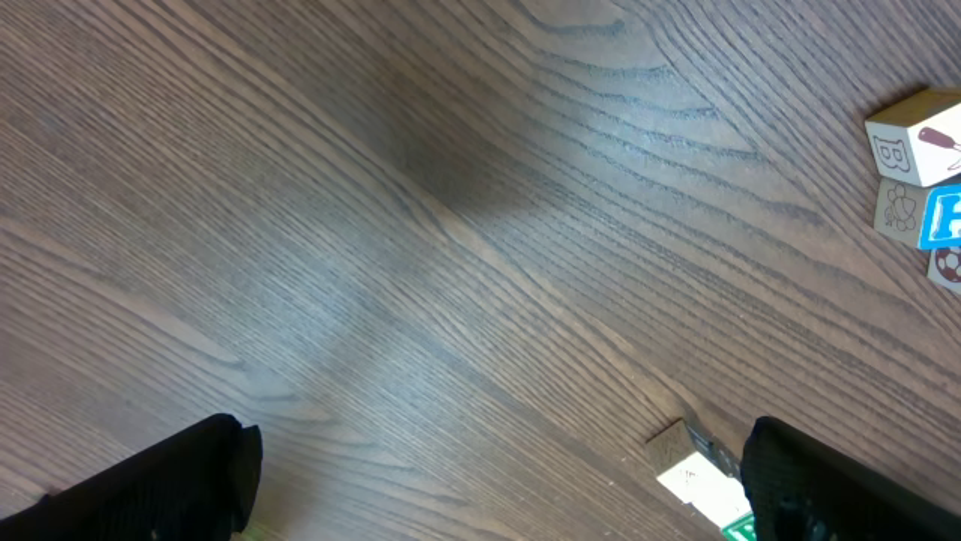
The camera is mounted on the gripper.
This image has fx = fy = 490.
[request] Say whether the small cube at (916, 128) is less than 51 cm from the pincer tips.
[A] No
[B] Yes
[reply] B
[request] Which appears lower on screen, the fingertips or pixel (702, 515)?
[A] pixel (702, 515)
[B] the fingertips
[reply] A
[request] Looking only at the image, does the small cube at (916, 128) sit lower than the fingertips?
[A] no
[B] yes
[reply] A
